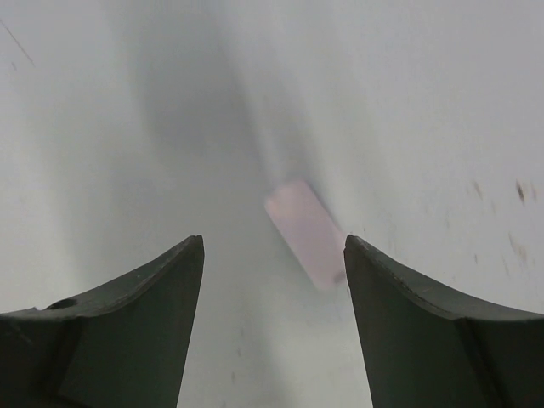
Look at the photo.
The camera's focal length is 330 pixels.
The distance between the lens and the spot at pixel (235, 172) is 19 centimetres.
The estimated depth of the spot at pixel (529, 137) from the camera is 18 centimetres.
From the viewpoint of this photo, the spot at pixel (140, 225) is 20 centimetres away.
The distance between the lens and the spot at pixel (334, 153) is 18 centimetres.
The scene depth at the spot at pixel (432, 112) is 18 centimetres.
The distance between the lens and the spot at pixel (322, 231) is 19 centimetres.
The distance separating the spot at pixel (529, 137) and the spot at pixel (334, 153) is roughly 10 centimetres.
